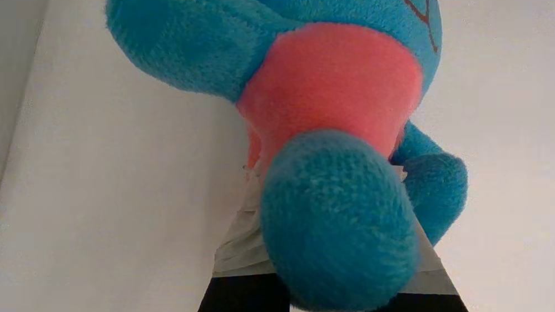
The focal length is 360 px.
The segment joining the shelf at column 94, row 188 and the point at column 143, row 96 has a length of 0.057 m.
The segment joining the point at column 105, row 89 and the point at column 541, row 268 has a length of 0.265 m.
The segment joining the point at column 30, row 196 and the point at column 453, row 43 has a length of 0.262 m.
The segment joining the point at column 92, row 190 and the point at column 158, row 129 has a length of 0.047 m.
